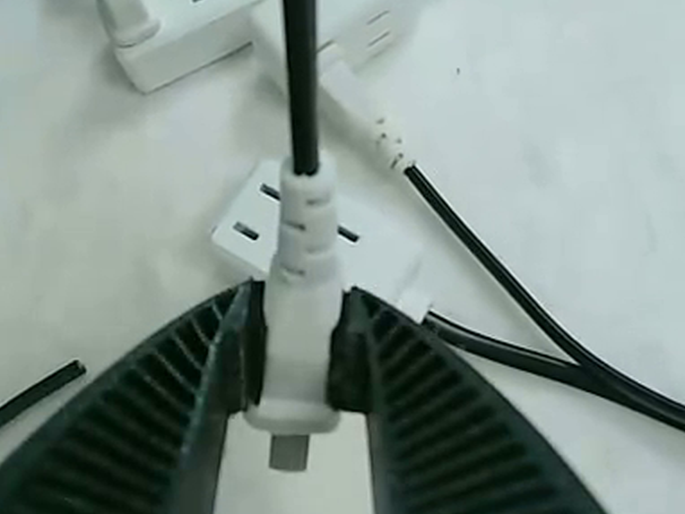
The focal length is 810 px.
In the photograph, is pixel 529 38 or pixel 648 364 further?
pixel 529 38

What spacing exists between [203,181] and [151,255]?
0.084ft

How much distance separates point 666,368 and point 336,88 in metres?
0.107

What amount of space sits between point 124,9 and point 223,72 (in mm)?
35

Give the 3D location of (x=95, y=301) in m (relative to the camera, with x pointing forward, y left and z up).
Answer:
(0.222, 0.067, -0.012)

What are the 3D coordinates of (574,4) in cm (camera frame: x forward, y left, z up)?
(23.1, -6.7, 7.3)

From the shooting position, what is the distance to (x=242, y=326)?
128 millimetres

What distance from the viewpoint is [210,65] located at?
0.245 m

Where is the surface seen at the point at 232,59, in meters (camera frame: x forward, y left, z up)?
(0.244, 0.034, 0.060)

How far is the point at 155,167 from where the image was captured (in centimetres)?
23.5

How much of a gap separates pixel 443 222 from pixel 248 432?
7.3 cm

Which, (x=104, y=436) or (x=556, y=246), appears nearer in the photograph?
(x=104, y=436)

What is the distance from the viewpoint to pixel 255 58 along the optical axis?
0.243 m

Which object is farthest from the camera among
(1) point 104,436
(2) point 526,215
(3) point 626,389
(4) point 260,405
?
(2) point 526,215

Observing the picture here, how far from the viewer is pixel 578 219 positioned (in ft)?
0.681

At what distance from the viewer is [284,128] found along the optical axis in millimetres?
232

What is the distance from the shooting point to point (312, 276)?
128mm

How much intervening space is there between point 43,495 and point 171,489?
13 millimetres

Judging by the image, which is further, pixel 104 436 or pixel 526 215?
pixel 526 215

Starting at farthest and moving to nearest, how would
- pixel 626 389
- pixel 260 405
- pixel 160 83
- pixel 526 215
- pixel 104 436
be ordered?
pixel 160 83
pixel 526 215
pixel 626 389
pixel 260 405
pixel 104 436

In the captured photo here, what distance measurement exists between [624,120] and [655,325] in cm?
5.7

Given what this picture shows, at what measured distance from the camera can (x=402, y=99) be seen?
0.752ft

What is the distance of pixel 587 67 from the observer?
8.78 inches
